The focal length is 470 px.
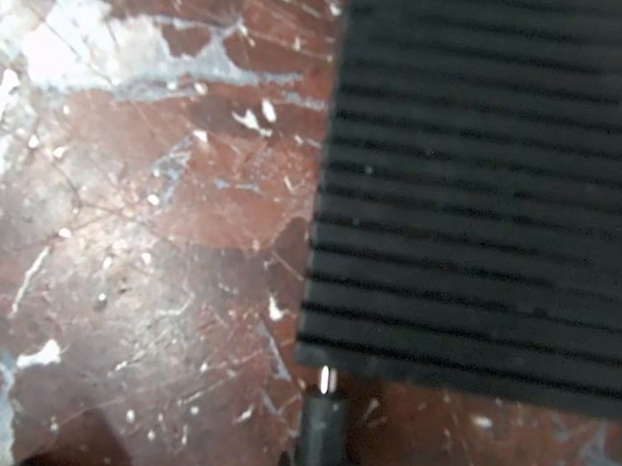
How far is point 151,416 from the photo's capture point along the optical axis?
0.330ft

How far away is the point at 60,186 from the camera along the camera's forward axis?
92 millimetres

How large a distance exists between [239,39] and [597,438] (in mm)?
99

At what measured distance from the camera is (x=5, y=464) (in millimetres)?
106

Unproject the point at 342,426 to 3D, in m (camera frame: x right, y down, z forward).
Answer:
(0.006, 0.032, 0.087)

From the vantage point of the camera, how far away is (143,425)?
10.1cm

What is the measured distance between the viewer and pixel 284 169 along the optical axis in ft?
0.291

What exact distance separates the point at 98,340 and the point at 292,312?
0.131ft

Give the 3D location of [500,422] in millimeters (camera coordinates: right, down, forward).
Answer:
(37, 34, 96)

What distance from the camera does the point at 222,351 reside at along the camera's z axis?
97 millimetres

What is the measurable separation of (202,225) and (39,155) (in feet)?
0.111

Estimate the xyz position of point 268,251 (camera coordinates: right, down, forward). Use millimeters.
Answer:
(-8, 3, 92)

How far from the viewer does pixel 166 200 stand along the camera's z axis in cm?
9.1

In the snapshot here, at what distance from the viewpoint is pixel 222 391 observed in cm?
9.8

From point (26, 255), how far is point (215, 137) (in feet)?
0.147

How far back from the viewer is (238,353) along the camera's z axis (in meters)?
0.097

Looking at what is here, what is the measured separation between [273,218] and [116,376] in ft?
0.148

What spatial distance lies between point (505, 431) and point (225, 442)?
56 mm
